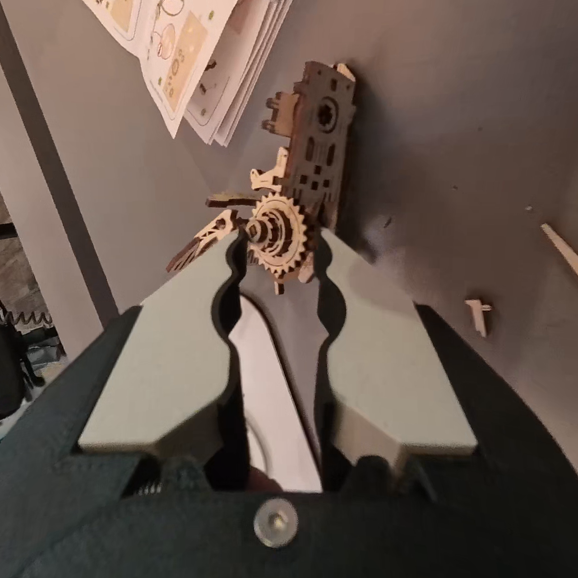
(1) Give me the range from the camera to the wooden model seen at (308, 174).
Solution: About 141 mm
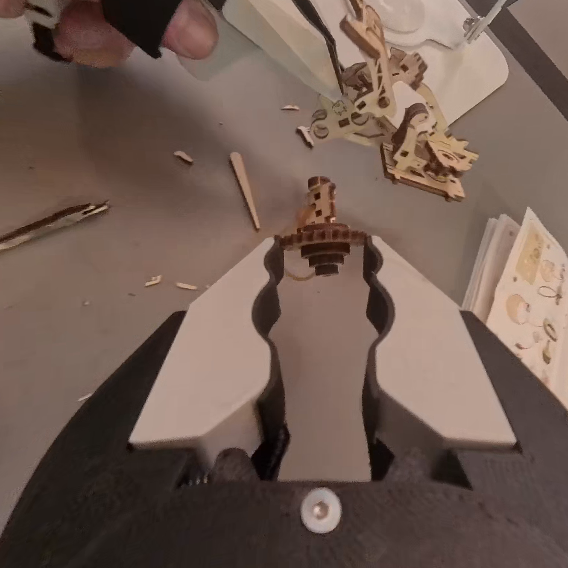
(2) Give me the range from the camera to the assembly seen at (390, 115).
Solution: About 144 mm
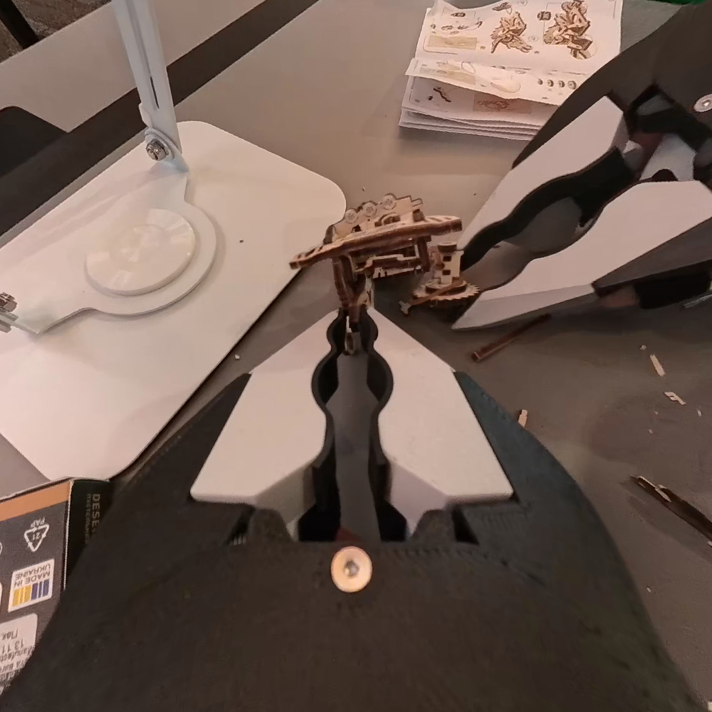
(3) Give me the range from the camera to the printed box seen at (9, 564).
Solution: About 121 mm
